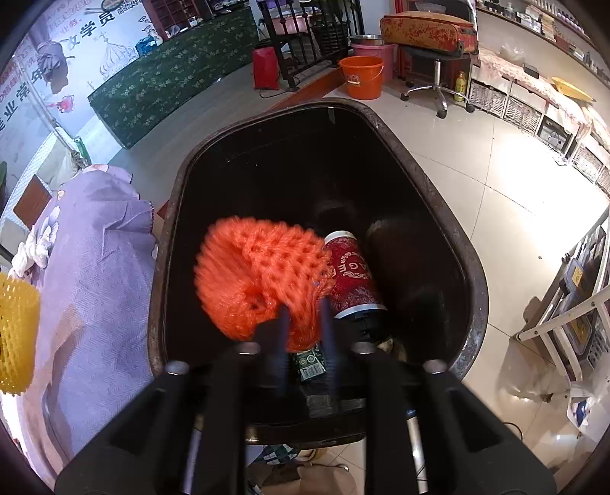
- Is the point at (362, 346) in front of the point at (312, 196), as seen from the camera? True or false?
- true
- what is distance of the point at (447, 117) to the camera
A rough figure will do. Tell me briefly.
- Estimated at 1064 mm.
- What depth does the camera see the point at (198, 310) at? A rough figure will do. Tell me briefly.
- Somewhere near 175 mm.
- Estimate the distance from the camera to the point at (304, 46). A rough figure will do. Answer in a sentence.
- It's about 1160 mm away.
- How far is it from the point at (453, 123) over to the point at (304, 46)? A rough figure will do. Tell me briefly.
- Best guess: 1086 mm.
- Tell me whether the point at (453, 123) is closer to the camera than the point at (405, 62). True or false?
- true
- Roughly how far is the point at (447, 117) from the point at (362, 346) in the actual scene? A rough figure will do. Tell me briefly.
- Somewhere around 1518 mm.
- What's the spatial distance between the point at (405, 62) and the point at (312, 196)? A rough figure will do. Answer in a sentence.
- I get 1771 mm.
